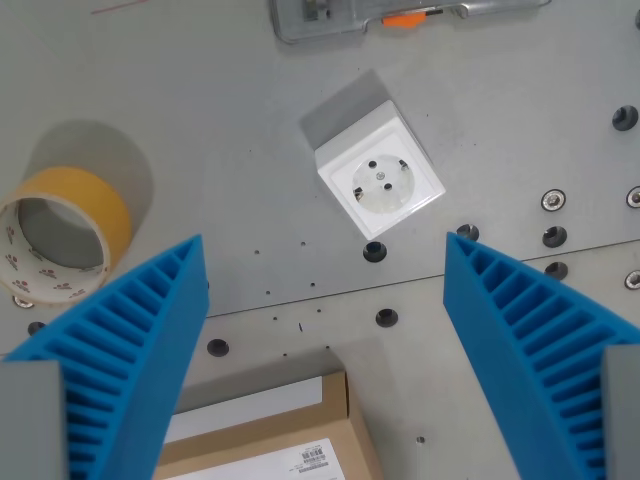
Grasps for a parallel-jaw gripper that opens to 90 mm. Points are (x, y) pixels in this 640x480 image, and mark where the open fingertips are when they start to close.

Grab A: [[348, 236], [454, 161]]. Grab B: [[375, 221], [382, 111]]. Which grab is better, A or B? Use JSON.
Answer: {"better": "A", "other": "too_narrow"}

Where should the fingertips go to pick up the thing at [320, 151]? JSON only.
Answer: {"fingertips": [[328, 201], [431, 133]]}

